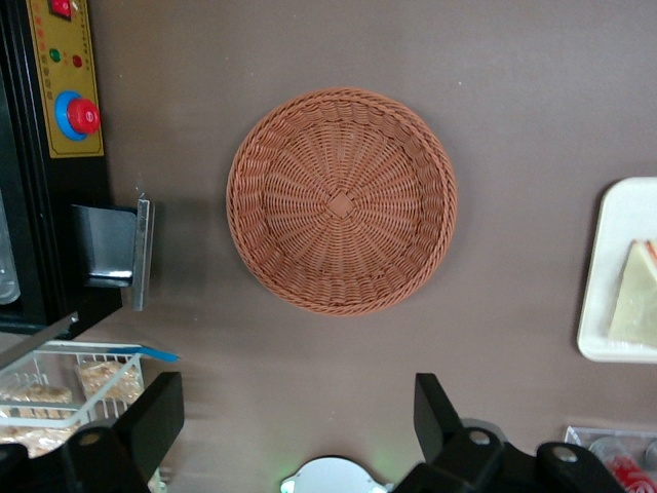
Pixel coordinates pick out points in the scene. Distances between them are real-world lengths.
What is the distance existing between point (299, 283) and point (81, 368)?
40.7cm

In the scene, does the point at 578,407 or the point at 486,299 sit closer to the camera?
the point at 486,299

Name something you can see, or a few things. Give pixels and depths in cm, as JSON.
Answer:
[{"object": "empty basket", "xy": [343, 200], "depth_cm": 54.2}, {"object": "sandwich", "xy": [634, 298], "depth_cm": 55.1}]

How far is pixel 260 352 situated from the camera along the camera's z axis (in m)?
0.65

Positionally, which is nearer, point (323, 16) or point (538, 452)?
point (538, 452)

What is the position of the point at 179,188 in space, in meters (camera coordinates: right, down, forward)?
(-0.221, -0.092, 0.576)

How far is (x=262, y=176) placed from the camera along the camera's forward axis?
0.54 meters

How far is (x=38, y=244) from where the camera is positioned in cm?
46.0

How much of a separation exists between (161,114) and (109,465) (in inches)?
21.43

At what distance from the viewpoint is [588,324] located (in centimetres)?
56.9

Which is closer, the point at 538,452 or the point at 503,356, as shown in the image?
the point at 538,452

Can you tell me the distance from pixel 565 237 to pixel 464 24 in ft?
1.01

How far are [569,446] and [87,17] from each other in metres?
0.65

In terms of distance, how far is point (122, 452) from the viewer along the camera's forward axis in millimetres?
99

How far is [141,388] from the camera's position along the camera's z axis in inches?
26.21

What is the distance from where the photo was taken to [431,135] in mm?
467

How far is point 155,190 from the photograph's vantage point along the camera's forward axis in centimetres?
58.0

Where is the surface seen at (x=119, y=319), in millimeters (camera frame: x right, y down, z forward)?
(-350, 113, 656)
